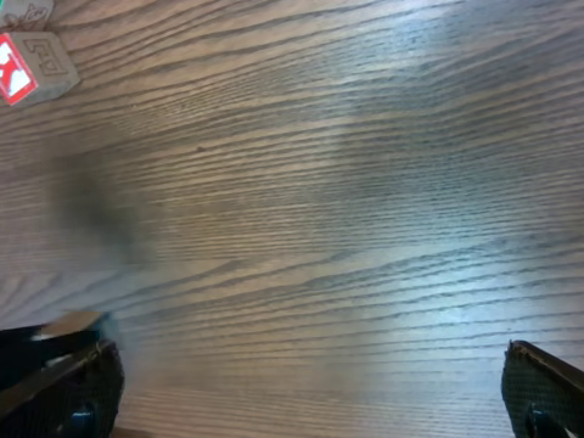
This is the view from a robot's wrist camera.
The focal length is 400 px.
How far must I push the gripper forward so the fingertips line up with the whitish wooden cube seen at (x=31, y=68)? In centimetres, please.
15.5 centimetres
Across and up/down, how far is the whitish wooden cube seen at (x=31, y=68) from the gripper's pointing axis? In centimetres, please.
left 15.3 centimetres / up 5.6 centimetres
